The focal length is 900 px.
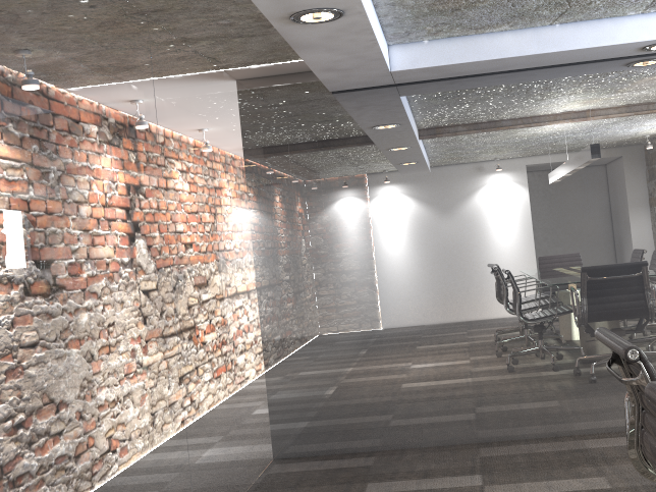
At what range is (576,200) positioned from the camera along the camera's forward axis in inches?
192

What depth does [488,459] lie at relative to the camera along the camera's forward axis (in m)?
4.56

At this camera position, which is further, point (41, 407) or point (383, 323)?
point (383, 323)

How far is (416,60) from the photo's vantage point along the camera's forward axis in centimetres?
458

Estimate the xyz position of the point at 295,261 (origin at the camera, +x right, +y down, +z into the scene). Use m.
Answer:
(-0.18, 0.08, 5.09)

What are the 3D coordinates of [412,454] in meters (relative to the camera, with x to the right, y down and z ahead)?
(0.45, 1.12, 4.85)

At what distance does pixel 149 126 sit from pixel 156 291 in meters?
0.65

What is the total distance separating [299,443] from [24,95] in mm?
3052

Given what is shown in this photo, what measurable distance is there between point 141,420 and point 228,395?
117cm

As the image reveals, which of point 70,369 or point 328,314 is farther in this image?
point 328,314

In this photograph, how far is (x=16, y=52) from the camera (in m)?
2.52

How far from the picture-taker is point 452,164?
4.96 metres

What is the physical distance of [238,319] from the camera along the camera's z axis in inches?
183

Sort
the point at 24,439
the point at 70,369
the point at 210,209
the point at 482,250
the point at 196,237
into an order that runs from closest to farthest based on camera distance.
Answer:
the point at 24,439 → the point at 70,369 → the point at 196,237 → the point at 210,209 → the point at 482,250

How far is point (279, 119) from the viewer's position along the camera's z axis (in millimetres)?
5099

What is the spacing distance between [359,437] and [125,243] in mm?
2314

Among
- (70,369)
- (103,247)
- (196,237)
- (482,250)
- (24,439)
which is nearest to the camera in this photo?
(24,439)

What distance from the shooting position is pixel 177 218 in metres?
3.81

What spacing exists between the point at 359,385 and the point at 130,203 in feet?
7.16

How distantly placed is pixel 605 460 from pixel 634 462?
1.87 metres

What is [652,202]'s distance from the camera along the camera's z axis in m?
4.81

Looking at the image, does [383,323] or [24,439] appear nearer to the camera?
[24,439]

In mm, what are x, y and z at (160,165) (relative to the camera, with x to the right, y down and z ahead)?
(-671, -324, 3652)
